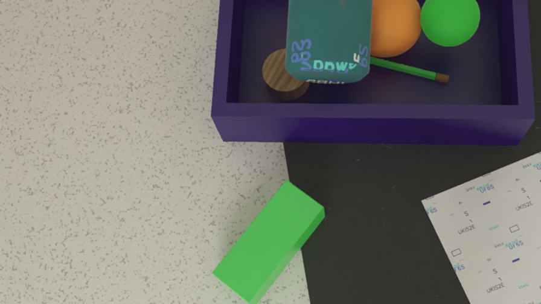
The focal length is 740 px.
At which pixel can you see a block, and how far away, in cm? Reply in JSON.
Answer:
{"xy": [270, 243], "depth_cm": 69.3}

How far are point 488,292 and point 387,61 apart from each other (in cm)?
25.4

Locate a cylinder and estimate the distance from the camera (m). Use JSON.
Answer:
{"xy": [281, 78], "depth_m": 0.759}

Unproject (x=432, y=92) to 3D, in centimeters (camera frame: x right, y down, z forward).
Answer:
(16.8, -6.2, 76.5)

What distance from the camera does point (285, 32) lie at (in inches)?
31.66

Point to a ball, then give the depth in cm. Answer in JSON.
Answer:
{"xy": [450, 20], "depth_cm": 69.4}

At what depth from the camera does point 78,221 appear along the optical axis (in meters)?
0.77

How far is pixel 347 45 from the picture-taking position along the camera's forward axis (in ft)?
2.17

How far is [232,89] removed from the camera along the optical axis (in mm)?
745

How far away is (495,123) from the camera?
686 millimetres

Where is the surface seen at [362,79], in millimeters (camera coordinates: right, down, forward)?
(97, -76, 778)

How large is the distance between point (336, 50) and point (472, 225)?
0.22 meters

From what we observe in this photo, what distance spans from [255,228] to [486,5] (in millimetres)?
349

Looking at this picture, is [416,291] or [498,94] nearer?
[416,291]

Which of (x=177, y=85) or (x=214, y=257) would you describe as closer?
(x=214, y=257)

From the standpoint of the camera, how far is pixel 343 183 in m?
0.75

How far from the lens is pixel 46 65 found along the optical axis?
0.83m

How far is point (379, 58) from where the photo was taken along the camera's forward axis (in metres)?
0.78

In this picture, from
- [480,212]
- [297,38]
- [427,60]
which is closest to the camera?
[297,38]

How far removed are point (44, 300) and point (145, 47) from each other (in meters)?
0.29
